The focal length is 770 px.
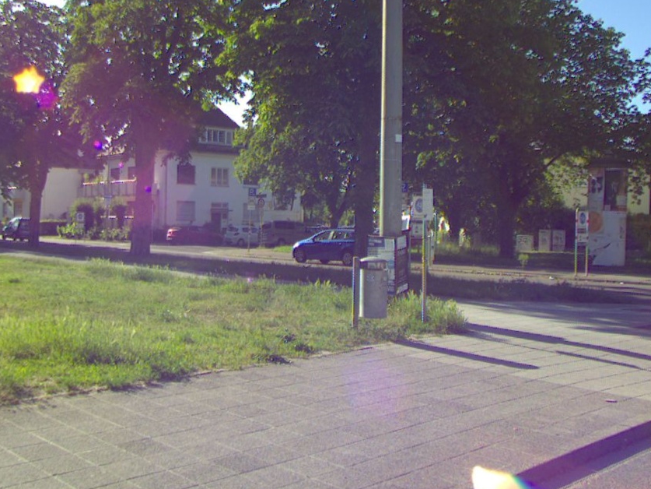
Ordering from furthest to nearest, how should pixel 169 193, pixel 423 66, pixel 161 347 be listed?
pixel 169 193 → pixel 423 66 → pixel 161 347

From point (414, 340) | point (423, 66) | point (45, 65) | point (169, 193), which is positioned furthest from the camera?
point (169, 193)

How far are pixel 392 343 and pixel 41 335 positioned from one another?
4.01 metres

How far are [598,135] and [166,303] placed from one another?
2540cm

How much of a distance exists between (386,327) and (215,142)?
53.3 m

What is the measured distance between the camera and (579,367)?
336 inches

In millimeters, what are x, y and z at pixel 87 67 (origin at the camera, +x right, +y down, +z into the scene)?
(-7701, -5527, 24072)

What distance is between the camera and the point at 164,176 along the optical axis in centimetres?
5844

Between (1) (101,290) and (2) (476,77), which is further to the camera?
(2) (476,77)

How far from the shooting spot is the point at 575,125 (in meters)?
34.8

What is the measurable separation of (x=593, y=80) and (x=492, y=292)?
21.7 metres

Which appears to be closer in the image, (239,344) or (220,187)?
(239,344)

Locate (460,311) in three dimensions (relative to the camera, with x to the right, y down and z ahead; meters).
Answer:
(2.12, 1.02, 13.01)

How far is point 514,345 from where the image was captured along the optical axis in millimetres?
9740

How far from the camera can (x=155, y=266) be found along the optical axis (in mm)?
21678

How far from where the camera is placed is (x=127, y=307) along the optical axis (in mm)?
10702

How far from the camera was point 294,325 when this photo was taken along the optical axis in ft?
33.7

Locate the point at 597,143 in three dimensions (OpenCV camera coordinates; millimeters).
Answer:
(11713, -4303, 36315)

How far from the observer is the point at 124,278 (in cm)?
1760

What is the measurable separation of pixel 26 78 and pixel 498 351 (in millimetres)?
27778

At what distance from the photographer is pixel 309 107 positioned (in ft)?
55.1

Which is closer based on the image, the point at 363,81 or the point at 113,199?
the point at 363,81

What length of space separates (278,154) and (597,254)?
1598cm
